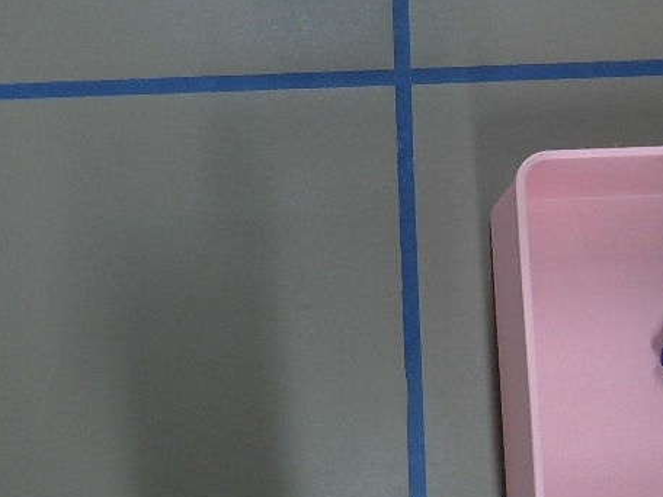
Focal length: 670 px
What depth does the camera see pixel column 400, row 249 at? [centimeters] Digits only.
40.6
What depth does the camera see pixel column 457, row 208 at? [centimeters] Digits only.
40.6
What depth does the camera see pixel column 156, row 470 at? [centimeters] Digits only.
40.4
What depth does the camera see pixel column 506, row 86 at? [centimeters] Digits only.
40.9
What depth does the camera see pixel column 185, row 48 at? [centimeters] Digits only.
41.6
What depth does the camera see pixel column 598, row 329 at? [centimeters] Digits only.
39.6
